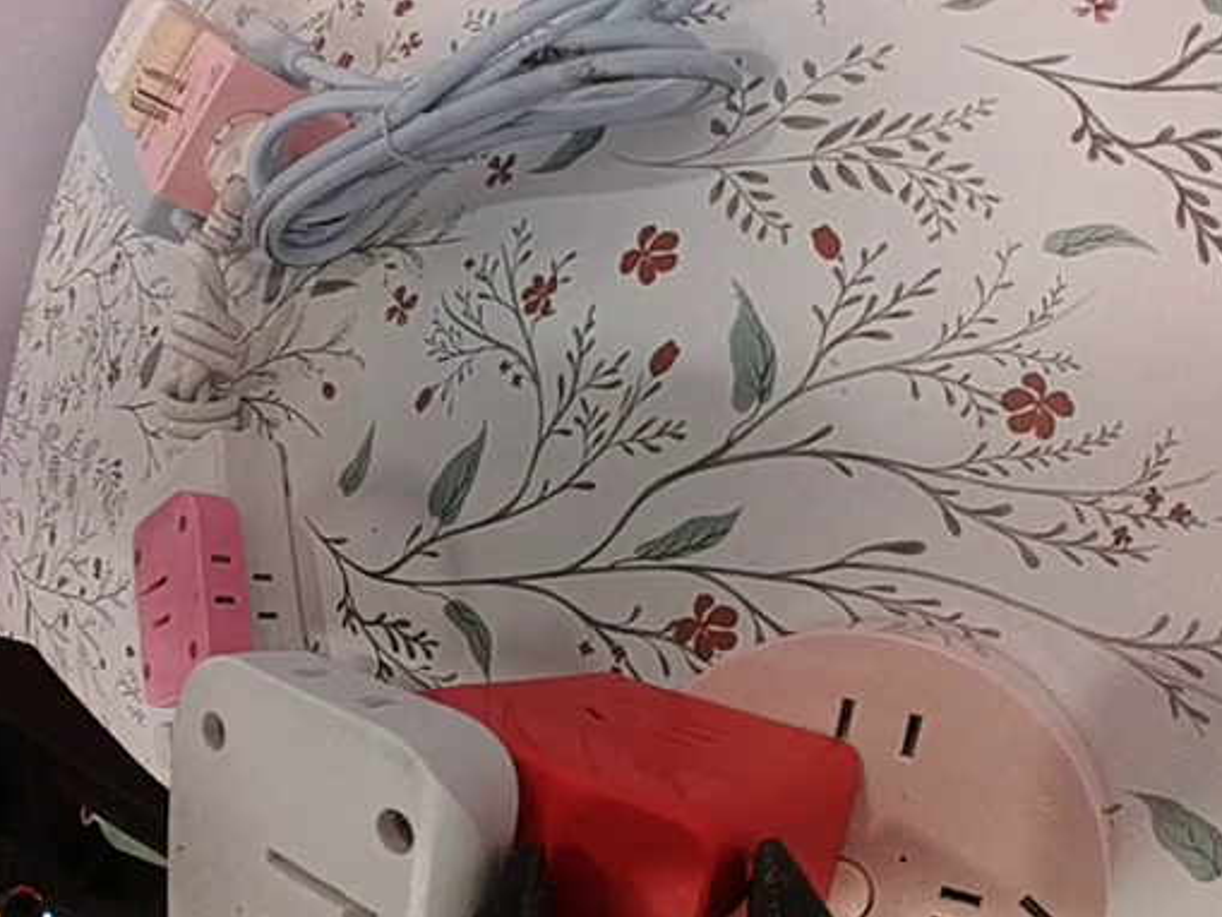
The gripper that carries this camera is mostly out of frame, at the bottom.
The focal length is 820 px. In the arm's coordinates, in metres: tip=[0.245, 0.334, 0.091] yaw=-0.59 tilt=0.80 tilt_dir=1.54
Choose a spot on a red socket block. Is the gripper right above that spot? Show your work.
Red socket block: pixel (659, 788)
Spot straight below the gripper: (646, 876)
Error right in the picture ≈ 0.002 m
Error up in the picture ≈ 0.012 m
Picture right, in the arm's axes = (cos(yaw), sin(yaw)) = (cos(-0.59), sin(-0.59)) = (0.831, -0.556)
Picture up, in the arm's axes = (-sin(yaw), cos(yaw)) = (0.556, 0.831)
Move = error right × picture right + error up × picture up = 0.002 × (0.831, -0.556) + 0.012 × (0.556, 0.831) = (0.008, 0.009) m
Goal = tip + move = (0.245, 0.334) + (0.008, 0.009) = (0.253, 0.343) m
Length of the move = √(0.008² + 0.009²) = 0.012 m
Lined up (within 0.02 m)? 0.012 < 0.02, so yes
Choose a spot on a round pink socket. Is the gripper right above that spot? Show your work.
Round pink socket: pixel (973, 872)
Spot straight below the gripper: (646, 876)
Error right in the picture ≈ 0.034 m
Error up in the picture ≈ -0.013 m
Picture right, in the arm's axes = (cos(yaw), sin(yaw)) = (cos(-0.59), sin(-0.59)) = (0.831, -0.556)
Picture up, in the arm's axes = (-sin(yaw), cos(yaw)) = (0.556, 0.831)
Move = error right × picture right + error up × picture up = 0.034 × (0.831, -0.556) + (-0.013) × (0.556, 0.831) = (0.021, -0.030) m
Goal = tip + move = (0.245, 0.334) + (0.021, -0.030) = (0.266, 0.304) m
Length of the move = √(0.021² + (-0.030)²) = 0.037 m
Lined up (within 0.02 m)? 0.037 ≥ 0.02, so no
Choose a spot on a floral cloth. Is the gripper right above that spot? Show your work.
Floral cloth: pixel (987, 327)
Spot straight below the gripper: (646, 876)
Error right in the picture ≈ 0.042 m
Error up in the picture ≈ 0.092 m
Picture right, in the arm's axes = (cos(yaw), sin(yaw)) = (cos(-0.59), sin(-0.59)) = (0.831, -0.556)
Picture up, in the arm's axes = (-sin(yaw), cos(yaw)) = (0.556, 0.831)
Move = error right × picture right + error up × picture up = 0.042 × (0.831, -0.556) + 0.092 × (0.556, 0.831) = (0.086, 0.053) m
Goal = tip + move = (0.245, 0.334) + (0.086, 0.053) = (0.331, 0.387) m
Length of the move = √(0.086² + 0.053²) = 0.101 m
Lined up (within 0.02 m)? 0.101 ≥ 0.02, so no
